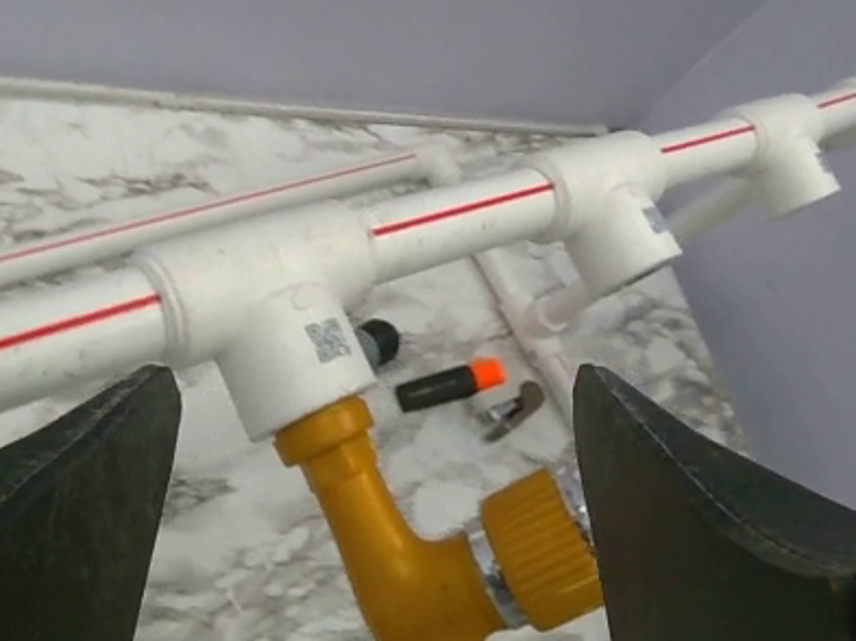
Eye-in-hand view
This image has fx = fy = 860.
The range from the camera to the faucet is 212 mm.
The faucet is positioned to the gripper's right.
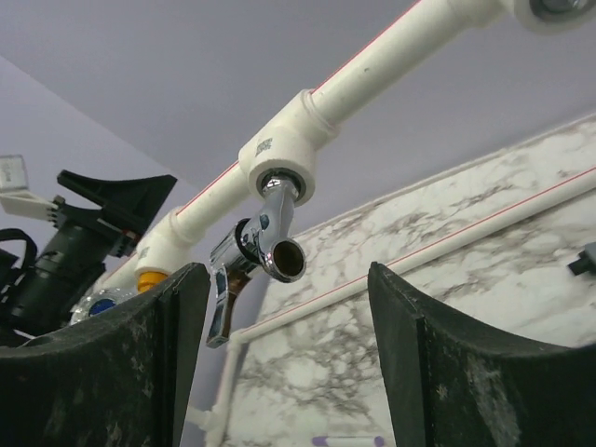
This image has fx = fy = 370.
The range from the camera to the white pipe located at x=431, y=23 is 165 mm.
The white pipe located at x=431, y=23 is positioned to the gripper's right.
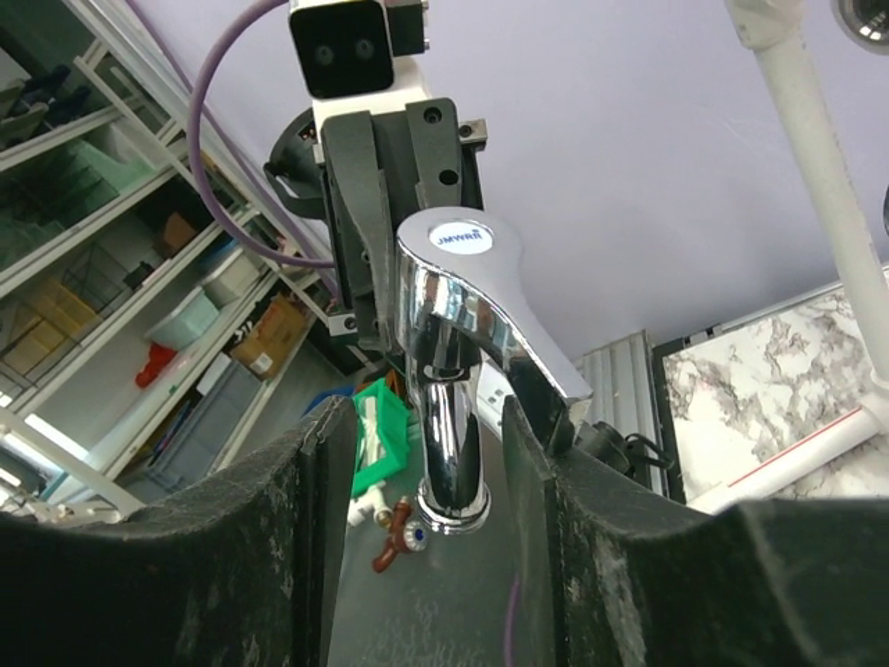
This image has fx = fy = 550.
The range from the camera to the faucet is 114 mm.
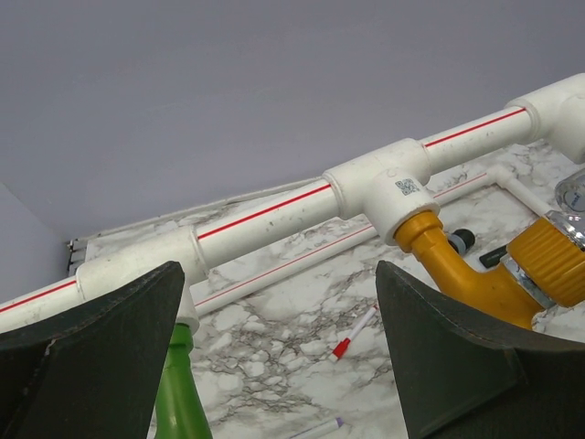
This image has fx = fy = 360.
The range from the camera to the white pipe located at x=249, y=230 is 203 mm.
